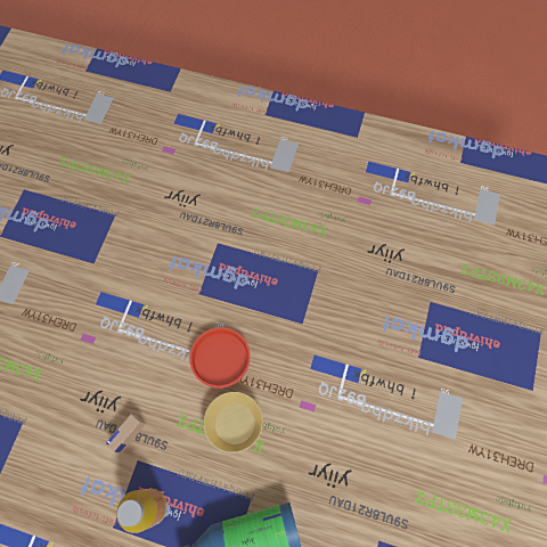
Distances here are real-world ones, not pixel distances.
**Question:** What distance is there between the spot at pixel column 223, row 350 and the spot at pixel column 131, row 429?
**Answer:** 17.5 centimeters

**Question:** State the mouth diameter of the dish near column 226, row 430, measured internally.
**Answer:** 8.2 centimeters

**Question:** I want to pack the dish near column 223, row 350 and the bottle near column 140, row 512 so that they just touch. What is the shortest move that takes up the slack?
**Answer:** 16.0 centimeters

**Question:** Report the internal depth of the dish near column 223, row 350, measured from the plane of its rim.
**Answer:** 1.5 centimeters

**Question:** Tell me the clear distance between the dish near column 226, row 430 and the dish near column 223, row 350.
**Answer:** 1.3 centimeters

